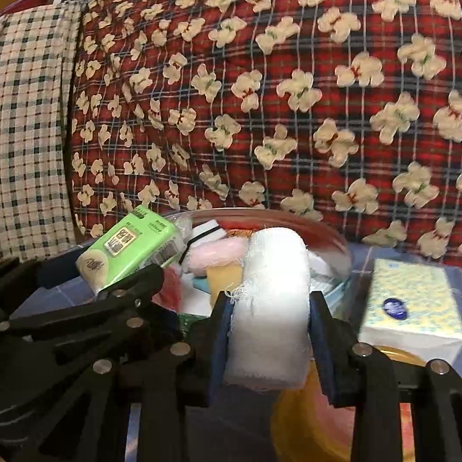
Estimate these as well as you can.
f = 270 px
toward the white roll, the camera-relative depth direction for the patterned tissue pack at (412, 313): closer
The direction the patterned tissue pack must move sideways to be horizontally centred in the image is left.
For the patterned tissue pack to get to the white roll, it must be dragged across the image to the left.
